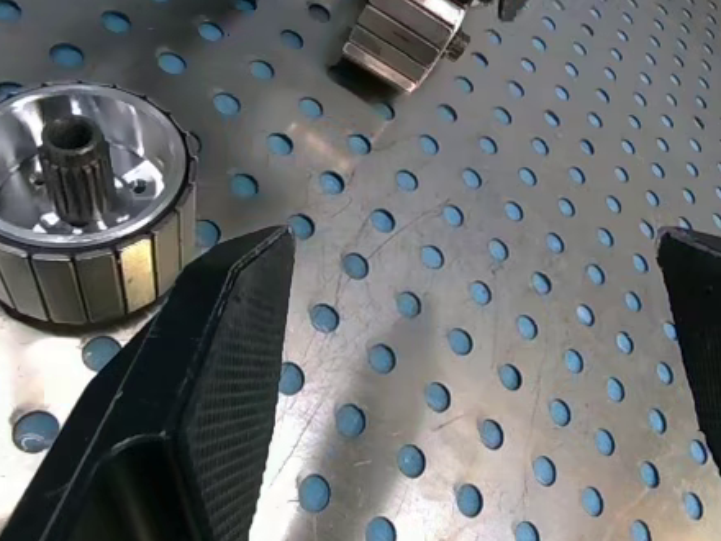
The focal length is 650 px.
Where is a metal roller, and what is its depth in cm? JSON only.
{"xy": [71, 181], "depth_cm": 10.0}
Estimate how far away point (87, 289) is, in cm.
10.3
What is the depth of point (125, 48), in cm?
14.5
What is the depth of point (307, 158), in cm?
15.5
